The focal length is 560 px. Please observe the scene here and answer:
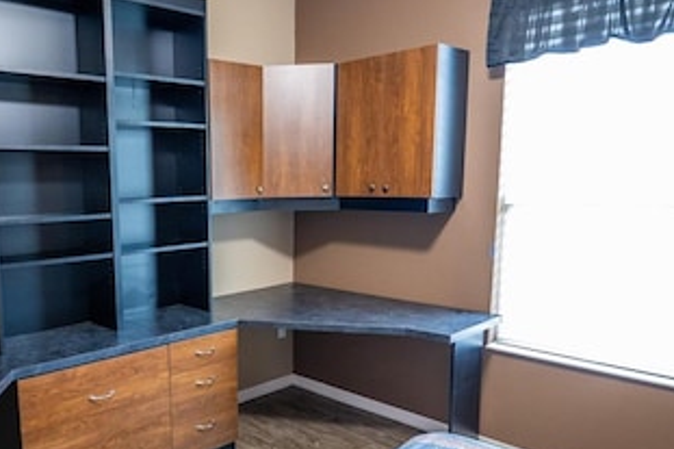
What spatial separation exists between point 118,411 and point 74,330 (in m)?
0.49

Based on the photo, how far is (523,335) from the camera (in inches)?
129

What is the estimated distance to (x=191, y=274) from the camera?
3.10 m

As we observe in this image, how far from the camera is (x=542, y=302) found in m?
3.21

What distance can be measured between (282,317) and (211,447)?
786mm

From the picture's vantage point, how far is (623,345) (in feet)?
9.82

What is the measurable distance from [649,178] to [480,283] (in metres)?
0.88

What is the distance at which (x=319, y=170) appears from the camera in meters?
3.43

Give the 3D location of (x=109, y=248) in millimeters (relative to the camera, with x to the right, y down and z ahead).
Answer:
(-1110, 114, 2564)

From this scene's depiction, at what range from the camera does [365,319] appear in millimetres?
3055

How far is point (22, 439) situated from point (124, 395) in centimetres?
48

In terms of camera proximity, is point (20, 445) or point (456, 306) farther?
point (456, 306)

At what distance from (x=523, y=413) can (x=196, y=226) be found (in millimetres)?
1979

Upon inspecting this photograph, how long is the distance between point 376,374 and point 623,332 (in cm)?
136

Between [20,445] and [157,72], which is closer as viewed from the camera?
[20,445]

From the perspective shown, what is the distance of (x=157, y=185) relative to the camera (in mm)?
3106

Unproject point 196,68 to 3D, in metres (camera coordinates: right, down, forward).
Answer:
(-0.77, -0.83, 2.98)

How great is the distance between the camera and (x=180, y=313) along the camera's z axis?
2972 millimetres

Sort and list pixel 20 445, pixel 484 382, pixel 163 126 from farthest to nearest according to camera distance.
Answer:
1. pixel 484 382
2. pixel 163 126
3. pixel 20 445

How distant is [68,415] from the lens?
213cm

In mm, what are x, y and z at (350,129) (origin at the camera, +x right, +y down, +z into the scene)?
(31, -538, 3413)

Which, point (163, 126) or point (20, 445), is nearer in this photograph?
point (20, 445)

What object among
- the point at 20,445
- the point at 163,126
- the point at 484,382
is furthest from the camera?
the point at 484,382
